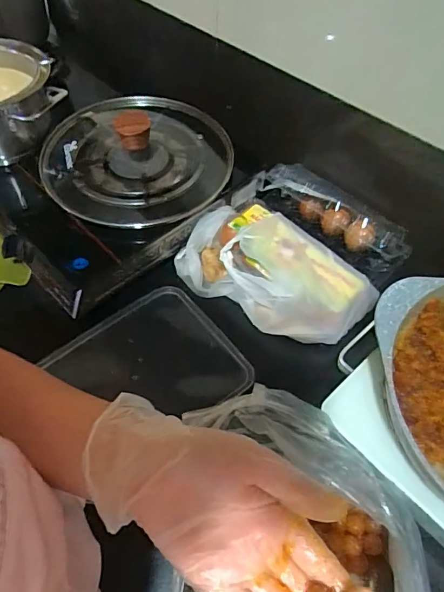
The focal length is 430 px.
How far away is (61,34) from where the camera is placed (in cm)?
103.0

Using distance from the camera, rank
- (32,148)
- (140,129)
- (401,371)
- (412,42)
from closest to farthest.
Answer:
1. (401,371)
2. (140,129)
3. (32,148)
4. (412,42)

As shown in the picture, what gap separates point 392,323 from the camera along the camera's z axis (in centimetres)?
44.9

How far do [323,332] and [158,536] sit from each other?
1.215 ft

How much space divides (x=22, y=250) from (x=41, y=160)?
0.179 metres

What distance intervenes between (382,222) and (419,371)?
0.833 feet

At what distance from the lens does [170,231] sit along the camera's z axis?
59.9 centimetres

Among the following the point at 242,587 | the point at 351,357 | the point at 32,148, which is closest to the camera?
the point at 242,587

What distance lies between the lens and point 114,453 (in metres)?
0.261

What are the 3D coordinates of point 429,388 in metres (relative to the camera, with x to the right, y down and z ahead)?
(0.217, 0.097, 0.449)

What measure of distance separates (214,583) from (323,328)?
1.199 ft

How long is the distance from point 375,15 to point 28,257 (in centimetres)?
79.5

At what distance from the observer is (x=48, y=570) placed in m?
0.227

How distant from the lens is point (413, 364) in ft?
1.522

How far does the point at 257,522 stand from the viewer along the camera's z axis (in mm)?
256

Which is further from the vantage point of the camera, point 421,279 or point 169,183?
point 169,183

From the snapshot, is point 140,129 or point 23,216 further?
point 23,216

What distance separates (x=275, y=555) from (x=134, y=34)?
0.945 meters

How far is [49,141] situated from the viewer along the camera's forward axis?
676 millimetres

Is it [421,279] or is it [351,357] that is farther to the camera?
[351,357]

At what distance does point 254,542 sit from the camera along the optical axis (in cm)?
24.9

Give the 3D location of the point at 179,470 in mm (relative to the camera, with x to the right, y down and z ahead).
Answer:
(-25, 102, 250)

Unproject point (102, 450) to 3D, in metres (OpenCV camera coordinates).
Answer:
(-0.073, 0.095, 0.263)
